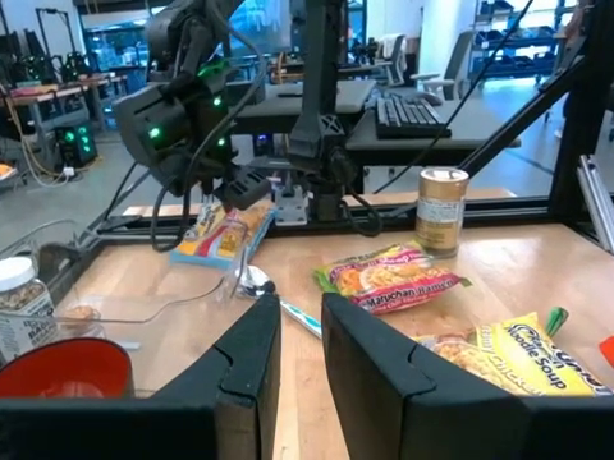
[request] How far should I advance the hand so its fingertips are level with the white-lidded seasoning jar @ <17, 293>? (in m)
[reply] Approx. 0.234m
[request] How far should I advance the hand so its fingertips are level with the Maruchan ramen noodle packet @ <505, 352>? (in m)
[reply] Approx. 0.174m
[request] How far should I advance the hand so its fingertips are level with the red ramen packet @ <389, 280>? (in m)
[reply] Approx. 0.306m
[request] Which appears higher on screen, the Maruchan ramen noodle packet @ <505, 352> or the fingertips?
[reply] The fingertips
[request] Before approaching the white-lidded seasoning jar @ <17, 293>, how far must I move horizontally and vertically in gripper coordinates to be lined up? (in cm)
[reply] Left 22.9cm, down 12.2cm
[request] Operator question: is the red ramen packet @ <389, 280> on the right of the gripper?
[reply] Yes
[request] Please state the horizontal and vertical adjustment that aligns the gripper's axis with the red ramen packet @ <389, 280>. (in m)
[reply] Right 0.130m, down 0.143m
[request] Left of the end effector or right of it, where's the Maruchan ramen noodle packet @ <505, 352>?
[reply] Right
